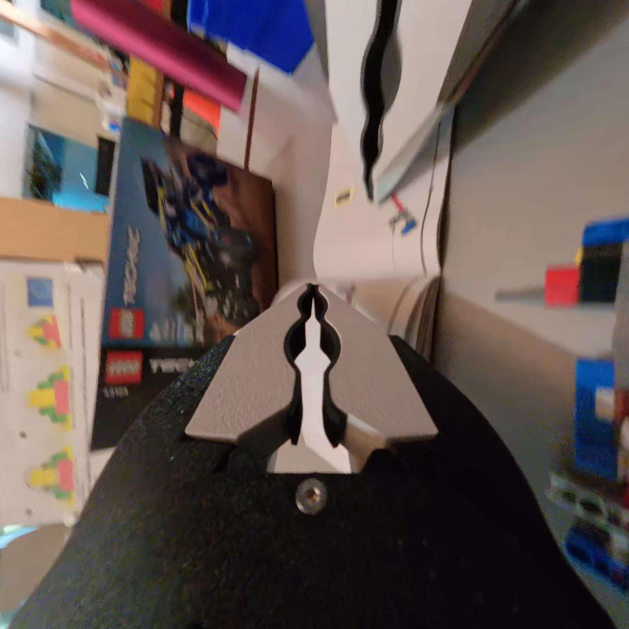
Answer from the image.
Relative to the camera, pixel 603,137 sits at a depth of 9.7 cm.
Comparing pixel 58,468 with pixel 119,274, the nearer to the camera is pixel 119,274.
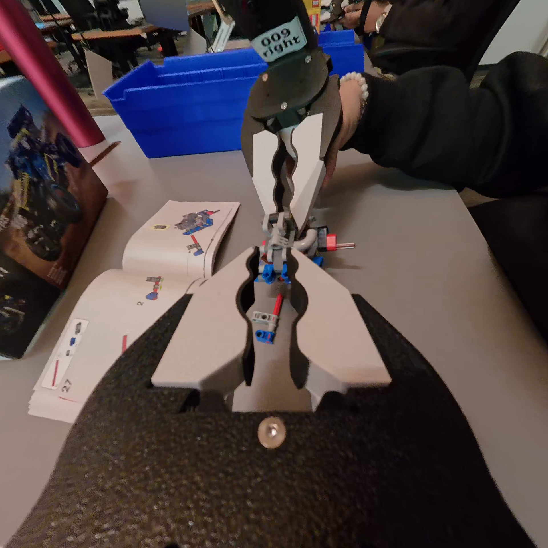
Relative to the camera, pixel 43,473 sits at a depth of 15.1 cm.
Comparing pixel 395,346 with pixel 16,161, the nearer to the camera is pixel 395,346.
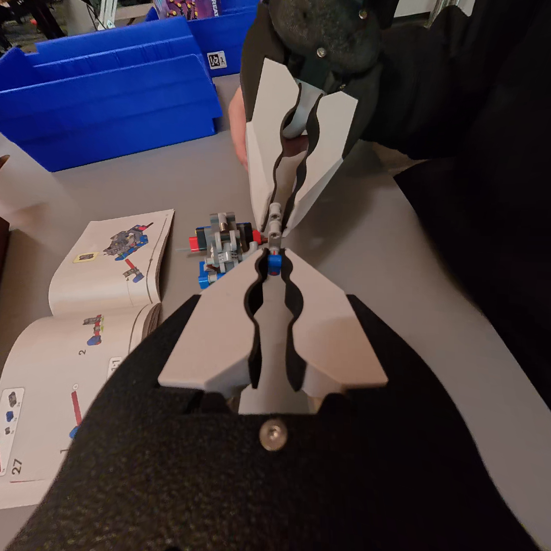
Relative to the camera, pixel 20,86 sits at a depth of 35.8 cm.
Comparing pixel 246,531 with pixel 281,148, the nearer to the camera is pixel 246,531.
